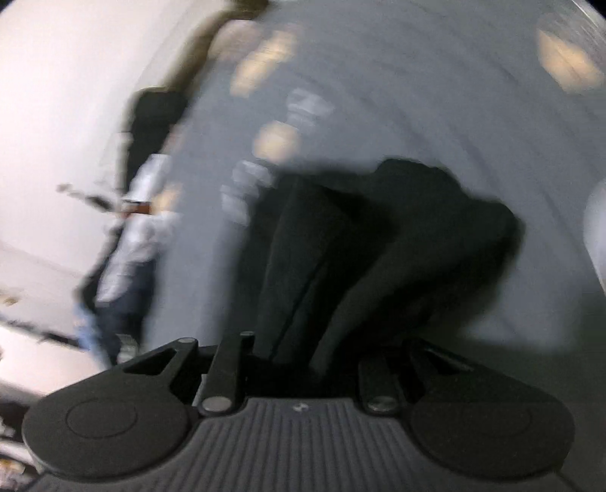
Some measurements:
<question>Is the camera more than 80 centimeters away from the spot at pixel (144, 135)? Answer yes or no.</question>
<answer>yes</answer>
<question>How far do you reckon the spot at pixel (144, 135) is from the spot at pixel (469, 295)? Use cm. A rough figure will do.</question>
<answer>Close to 140 centimeters.</answer>
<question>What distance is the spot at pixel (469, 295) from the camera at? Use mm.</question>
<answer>Depth: 111 millimeters.</answer>
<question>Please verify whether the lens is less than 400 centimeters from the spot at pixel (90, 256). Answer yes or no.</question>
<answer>yes</answer>
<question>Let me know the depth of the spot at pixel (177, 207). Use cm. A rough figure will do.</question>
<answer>The depth is 57 centimeters.</answer>
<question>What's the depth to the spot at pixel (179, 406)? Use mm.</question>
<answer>Maybe 53 millimeters.</answer>
